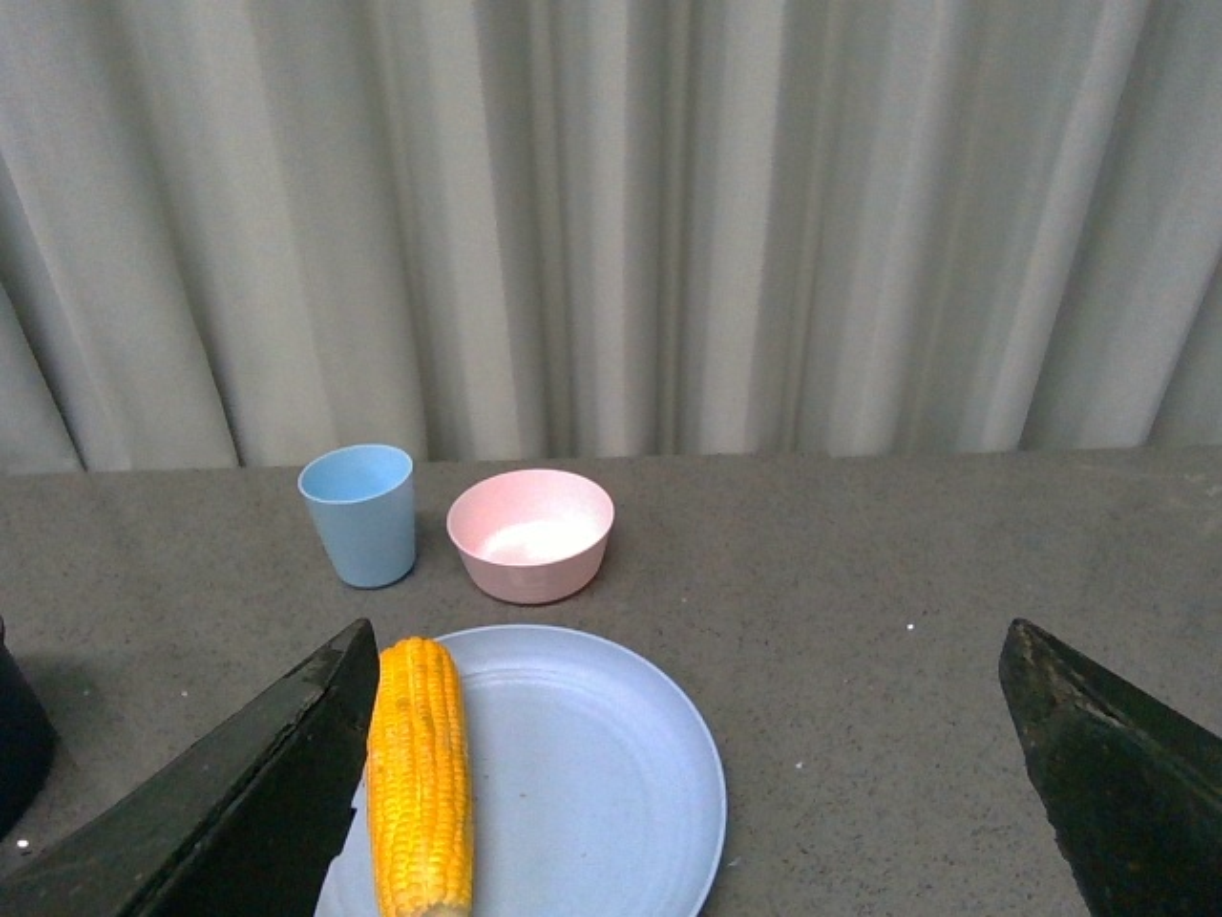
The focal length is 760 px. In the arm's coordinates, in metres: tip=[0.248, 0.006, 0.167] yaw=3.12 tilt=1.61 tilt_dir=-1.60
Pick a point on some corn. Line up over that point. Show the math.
Corn: pixel (417, 782)
Where the gripper would land: below the image
Gap right in the image: about -0.102 m
Gap up in the image: about 0.161 m
Image right, in the arm's axes = (cos(yaw), sin(yaw)) = (cos(3.12), sin(3.12)) = (-1.000, 0.022)
Image up, in the arm's axes = (-sin(yaw), cos(yaw)) = (-0.022, -1.000)
Move = gap right * image right + gap up * image up = -0.102 * (-1.000, 0.022) + 0.161 * (-0.022, -1.000) = (0.098, -0.163) m
New position = tip + move = (0.248, 0.006) + (0.098, -0.163) = (0.346, -0.157) m
Distance to move = sqrt(0.098^2 + (-0.163)^2) = 0.190 m
Lined up already (within 0.02 m)? 0.190 >= 0.02, so no
